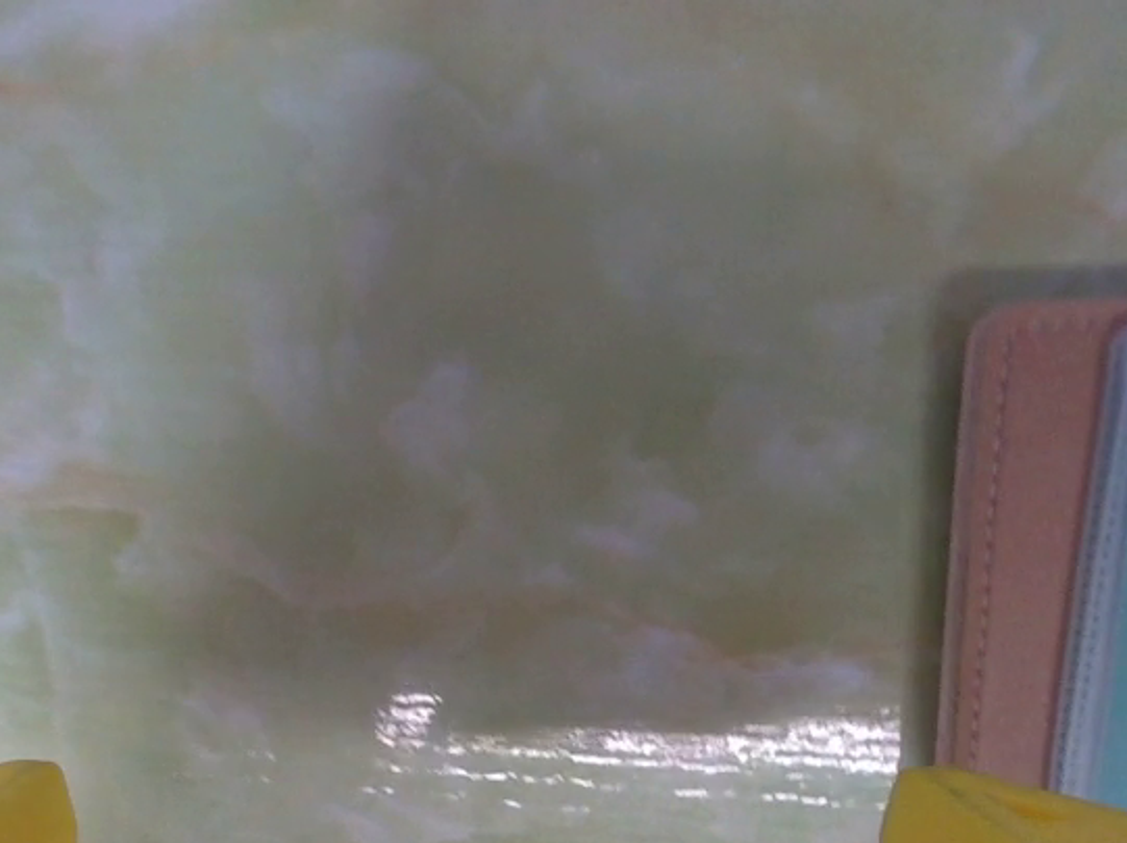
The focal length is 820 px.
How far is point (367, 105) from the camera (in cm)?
10.0
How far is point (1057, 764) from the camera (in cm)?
11.4
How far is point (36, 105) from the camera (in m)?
0.099
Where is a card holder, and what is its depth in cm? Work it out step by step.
Pixel: (1034, 384)
Endpoints: (952, 522), (1081, 543)
Apparent size = √((1081 - 952)² + (543 - 522)²) = 131 px
Actual size ≈ 1.6 cm
Depth = focal length × actual size / apparent size = 820 × 1.6 / 131 = 10.0 cm
